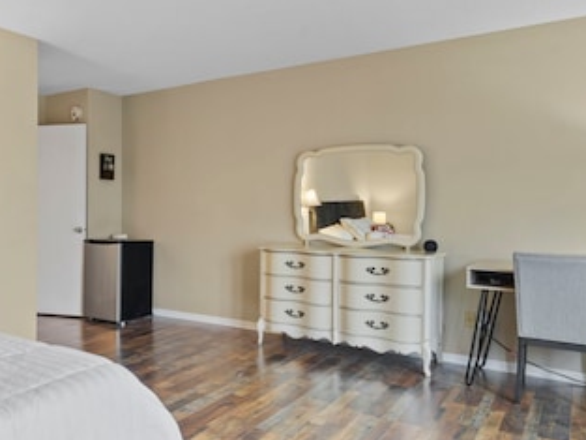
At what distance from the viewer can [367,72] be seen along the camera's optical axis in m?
4.56

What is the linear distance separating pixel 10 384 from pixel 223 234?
374 cm

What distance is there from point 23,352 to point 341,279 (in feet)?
9.09

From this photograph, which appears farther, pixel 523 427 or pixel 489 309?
pixel 489 309

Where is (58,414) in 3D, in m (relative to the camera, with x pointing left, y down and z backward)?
(0.68, 0.57, -1.40)

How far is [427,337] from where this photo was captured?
3.91 m

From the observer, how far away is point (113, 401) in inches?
62.9

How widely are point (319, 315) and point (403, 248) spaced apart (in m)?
0.88

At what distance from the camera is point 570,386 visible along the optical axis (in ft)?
12.7

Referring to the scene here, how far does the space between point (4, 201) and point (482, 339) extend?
3.61 m

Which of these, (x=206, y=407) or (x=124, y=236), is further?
(x=124, y=236)

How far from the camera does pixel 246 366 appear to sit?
3832mm

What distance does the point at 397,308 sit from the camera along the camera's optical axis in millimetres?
3970

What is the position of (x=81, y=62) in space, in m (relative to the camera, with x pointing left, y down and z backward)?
(1.90, -1.41, -4.31)

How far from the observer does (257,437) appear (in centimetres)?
265

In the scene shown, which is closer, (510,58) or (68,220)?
(510,58)

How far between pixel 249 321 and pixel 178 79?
252cm

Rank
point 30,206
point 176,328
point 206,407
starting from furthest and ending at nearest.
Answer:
point 176,328, point 30,206, point 206,407

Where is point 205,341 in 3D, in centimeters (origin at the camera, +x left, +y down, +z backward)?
(80, 107, -447)

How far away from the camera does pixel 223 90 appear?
5.16 m

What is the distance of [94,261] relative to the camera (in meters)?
5.09

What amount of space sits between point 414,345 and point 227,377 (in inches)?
53.3

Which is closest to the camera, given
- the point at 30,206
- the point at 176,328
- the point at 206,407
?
the point at 206,407
